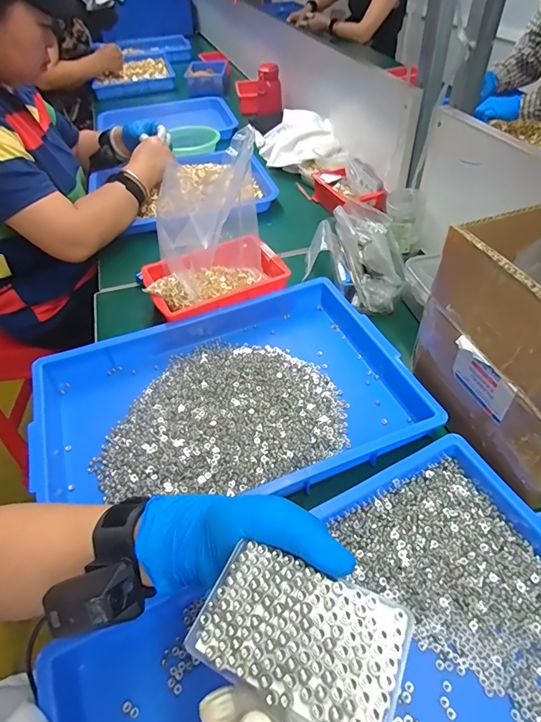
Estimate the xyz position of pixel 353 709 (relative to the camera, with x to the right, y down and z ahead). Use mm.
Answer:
(34, 143, 168)

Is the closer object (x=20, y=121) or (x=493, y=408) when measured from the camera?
(x=493, y=408)

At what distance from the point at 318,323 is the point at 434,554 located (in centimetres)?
34.3

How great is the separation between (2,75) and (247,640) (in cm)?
94.4

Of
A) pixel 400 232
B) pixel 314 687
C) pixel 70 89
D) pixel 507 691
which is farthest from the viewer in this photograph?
pixel 70 89

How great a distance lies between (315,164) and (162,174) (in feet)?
1.086

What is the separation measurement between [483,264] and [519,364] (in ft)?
0.302

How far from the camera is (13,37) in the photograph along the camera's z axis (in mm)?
677

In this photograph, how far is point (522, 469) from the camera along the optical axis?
1.229 ft

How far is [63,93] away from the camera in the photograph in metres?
1.446

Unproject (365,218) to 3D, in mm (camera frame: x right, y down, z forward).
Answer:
(162, -241, 686)

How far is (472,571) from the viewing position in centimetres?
36.8

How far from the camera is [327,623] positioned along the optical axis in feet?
0.632

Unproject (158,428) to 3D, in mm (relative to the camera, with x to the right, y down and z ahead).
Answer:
(-132, 79, 480)

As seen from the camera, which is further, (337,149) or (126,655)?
(337,149)

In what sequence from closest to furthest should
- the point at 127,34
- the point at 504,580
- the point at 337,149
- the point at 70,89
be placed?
the point at 504,580, the point at 337,149, the point at 70,89, the point at 127,34

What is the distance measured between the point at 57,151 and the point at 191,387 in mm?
647

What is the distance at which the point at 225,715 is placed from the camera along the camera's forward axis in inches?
7.35

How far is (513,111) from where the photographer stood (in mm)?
1025

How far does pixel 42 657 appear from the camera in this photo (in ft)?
1.029

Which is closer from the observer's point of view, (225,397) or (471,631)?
(471,631)

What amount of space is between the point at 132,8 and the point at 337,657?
269.7 centimetres

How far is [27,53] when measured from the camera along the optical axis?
0.711m
